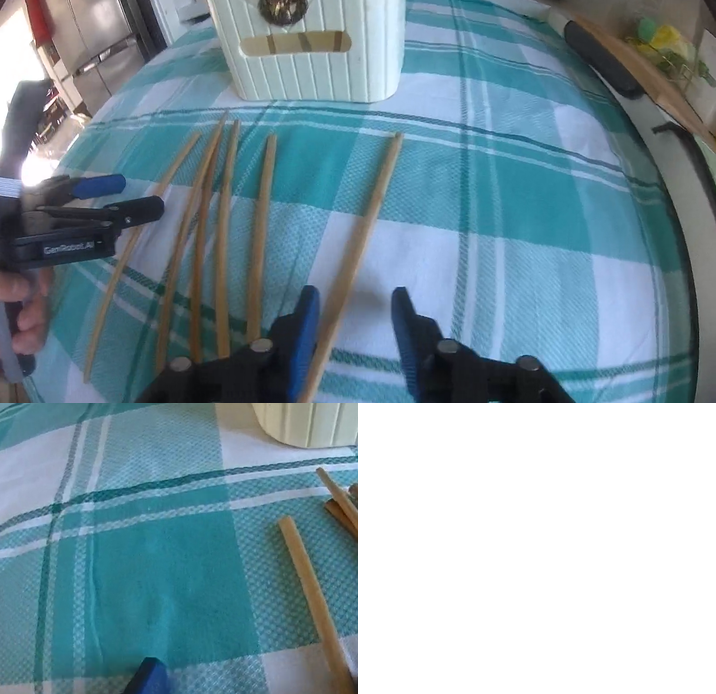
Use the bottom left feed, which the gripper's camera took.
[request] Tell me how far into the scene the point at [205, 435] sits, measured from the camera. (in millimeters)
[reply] The depth is 192 mm.
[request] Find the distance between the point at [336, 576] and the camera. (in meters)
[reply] 0.126 m, roughly.
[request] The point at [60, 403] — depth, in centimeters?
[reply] Somewhere near 25.8 cm.
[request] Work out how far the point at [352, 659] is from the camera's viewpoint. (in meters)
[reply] 0.106 m or so.
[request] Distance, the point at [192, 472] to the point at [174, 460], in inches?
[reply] I get 0.6 in.
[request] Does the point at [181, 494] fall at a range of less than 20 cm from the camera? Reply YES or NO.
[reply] YES.
